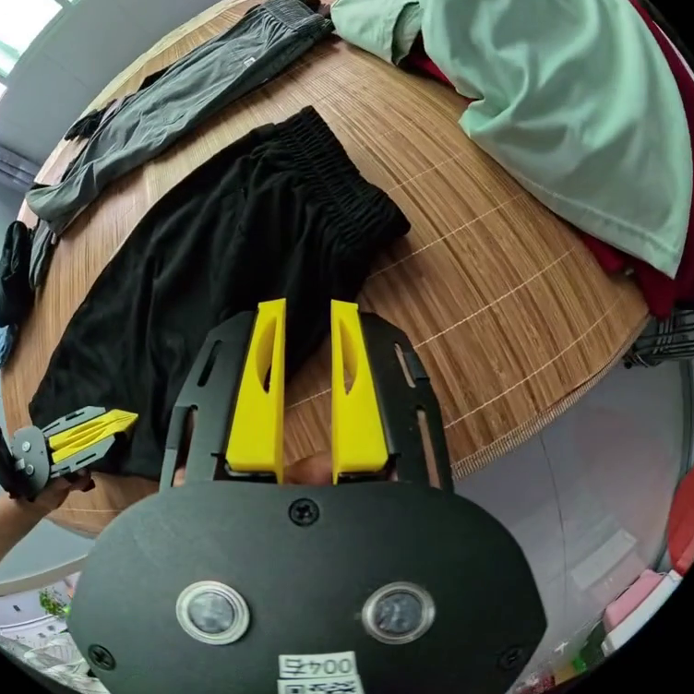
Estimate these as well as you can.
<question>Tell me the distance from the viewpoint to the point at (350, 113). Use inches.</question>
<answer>8.3 in.</answer>
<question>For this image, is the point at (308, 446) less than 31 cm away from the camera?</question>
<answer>Yes</answer>
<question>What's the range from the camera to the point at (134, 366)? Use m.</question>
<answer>Close to 0.222 m.</answer>
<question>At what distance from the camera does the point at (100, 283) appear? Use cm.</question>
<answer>22.7 cm, roughly.</answer>
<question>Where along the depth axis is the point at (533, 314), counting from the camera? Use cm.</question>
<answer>Roughly 17.7 cm.</answer>
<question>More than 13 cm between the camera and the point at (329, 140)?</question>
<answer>Yes</answer>
